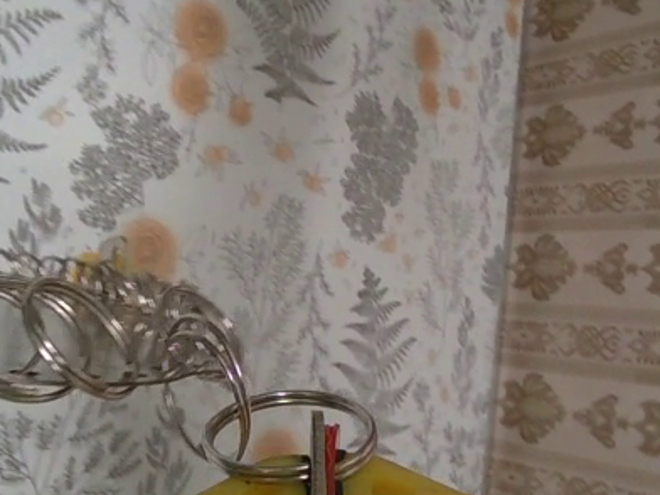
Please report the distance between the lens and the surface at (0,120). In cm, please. 32.8
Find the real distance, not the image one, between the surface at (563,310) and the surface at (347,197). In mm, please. 283
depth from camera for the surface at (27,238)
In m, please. 0.338
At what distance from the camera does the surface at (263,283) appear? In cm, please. 44.9
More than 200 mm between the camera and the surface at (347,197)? yep
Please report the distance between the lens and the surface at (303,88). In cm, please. 47.8
